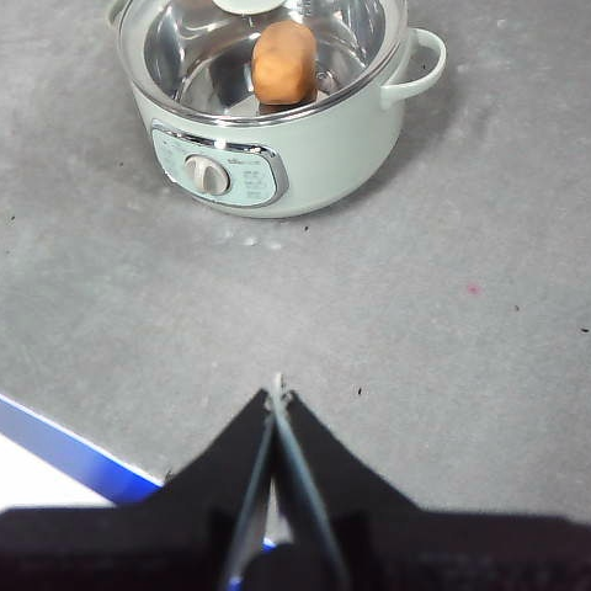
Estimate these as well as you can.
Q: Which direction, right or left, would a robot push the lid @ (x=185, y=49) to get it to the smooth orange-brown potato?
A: Right
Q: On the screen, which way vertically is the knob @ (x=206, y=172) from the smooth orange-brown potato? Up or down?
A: Down
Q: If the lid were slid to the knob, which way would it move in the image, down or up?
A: Down
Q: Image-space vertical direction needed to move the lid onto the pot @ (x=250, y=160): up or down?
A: Down
